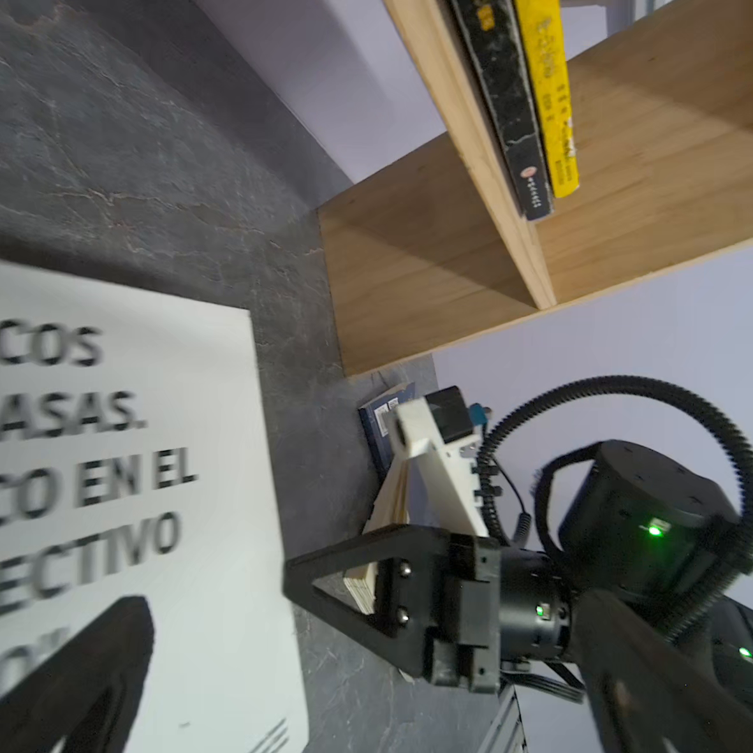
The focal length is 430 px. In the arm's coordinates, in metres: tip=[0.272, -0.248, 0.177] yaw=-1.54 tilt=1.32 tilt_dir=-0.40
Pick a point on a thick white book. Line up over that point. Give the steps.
Thick white book: pixel (32, 464)
Where the gripper would land: (26, 655)
Gap right in the image ≈ -0.023 m
Gap up in the image ≈ 0.058 m
Image right, in the arm's axes = (cos(yaw), sin(yaw)) = (cos(-1.54), sin(-1.54)) = (0.031, -1.000)
Image up, in the arm's axes = (-sin(yaw), cos(yaw)) = (1.000, 0.031)
Move = gap right × image right + gap up × image up = -0.023 × (0.031, -1.000) + 0.058 × (1.000, 0.031) = (0.057, 0.025) m
New position = tip + move = (0.272, -0.248) + (0.057, 0.025) = (0.329, -0.223) m
Distance to move = √(0.057² + 0.025²) = 0.062 m
Already lined up (within 0.02 m)? 0.062 ≥ 0.02, so no
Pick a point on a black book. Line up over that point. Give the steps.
Black book: pixel (504, 112)
Where the gripper would land: (26, 655)
Gap right in the image ≈ 0.000 m
Gap up in the image ≈ 0.144 m
Image right, in the arm's axes = (cos(yaw), sin(yaw)) = (cos(-1.54), sin(-1.54)) = (0.031, -1.000)
Image up, in the arm's axes = (-sin(yaw), cos(yaw)) = (1.000, 0.031)
Move = gap right × image right + gap up × image up = 0.000 × (0.031, -1.000) + 0.144 × (1.000, 0.031) = (0.144, 0.004) m
New position = tip + move = (0.272, -0.248) + (0.144, 0.004) = (0.416, -0.244) m
Distance to move = √(0.144² + 0.004²) = 0.144 m
Already lined up (within 0.02 m)? 0.144 ≥ 0.02, so no
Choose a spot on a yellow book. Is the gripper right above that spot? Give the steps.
Yellow book: pixel (551, 100)
Where the gripper would land: (26, 655)
Gap right in the image ≈ 0.011 m
Gap up in the image ≈ 0.153 m
Image right, in the arm's axes = (cos(yaw), sin(yaw)) = (cos(-1.54), sin(-1.54)) = (0.031, -1.000)
Image up, in the arm's axes = (-sin(yaw), cos(yaw)) = (1.000, 0.031)
Move = gap right × image right + gap up × image up = 0.011 × (0.031, -1.000) + 0.153 × (1.000, 0.031) = (0.153, -0.006) m
New position = tip + move = (0.272, -0.248) + (0.153, -0.006) = (0.425, -0.254) m
Distance to move = √(0.153² + (-0.006)²) = 0.153 m
Lined up (within 0.02 m)? 0.153 ≥ 0.02, so no
